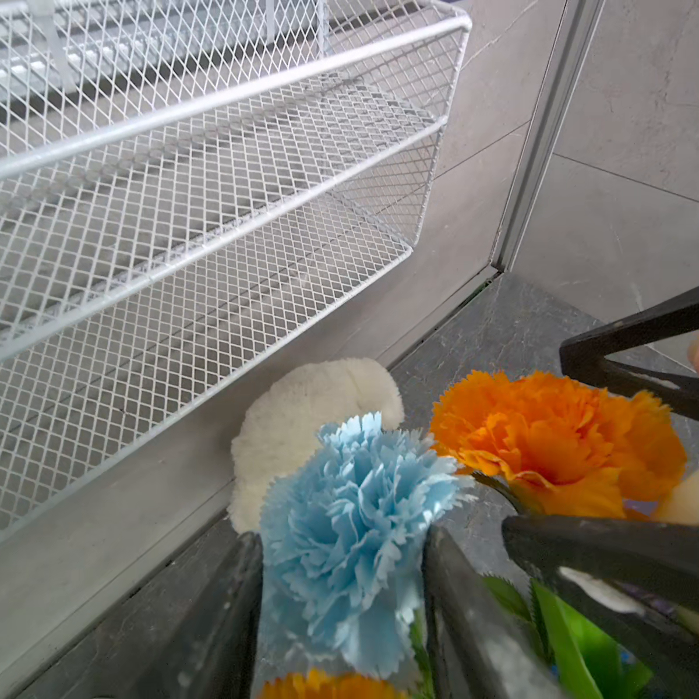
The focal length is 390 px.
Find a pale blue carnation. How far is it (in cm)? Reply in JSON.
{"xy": [348, 515], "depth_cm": 9.2}
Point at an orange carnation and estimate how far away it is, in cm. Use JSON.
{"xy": [585, 449], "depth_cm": 10.4}
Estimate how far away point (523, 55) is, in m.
0.484
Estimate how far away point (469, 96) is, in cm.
45.0
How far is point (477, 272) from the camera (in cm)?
72.1
